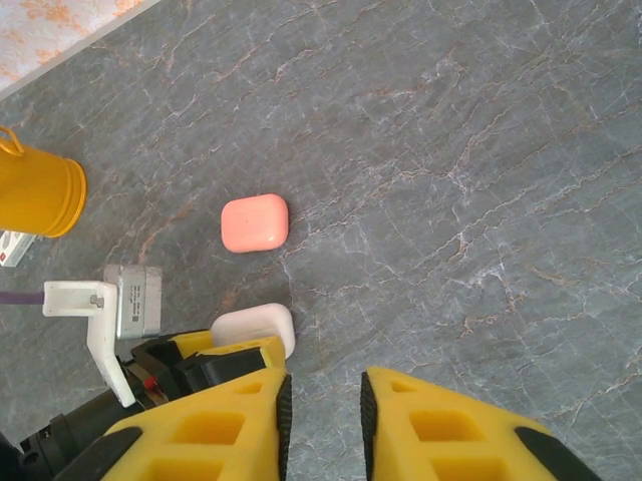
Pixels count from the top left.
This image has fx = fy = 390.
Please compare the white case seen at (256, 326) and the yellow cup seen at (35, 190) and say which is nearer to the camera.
the white case
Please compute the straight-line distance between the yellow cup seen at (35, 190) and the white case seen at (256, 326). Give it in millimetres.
278 mm
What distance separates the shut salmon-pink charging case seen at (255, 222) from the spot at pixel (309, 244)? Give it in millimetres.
46 mm
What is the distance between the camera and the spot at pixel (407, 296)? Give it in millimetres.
277 mm
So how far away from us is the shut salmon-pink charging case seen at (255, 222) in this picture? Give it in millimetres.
312 mm
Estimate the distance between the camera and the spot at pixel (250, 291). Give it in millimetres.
328 mm
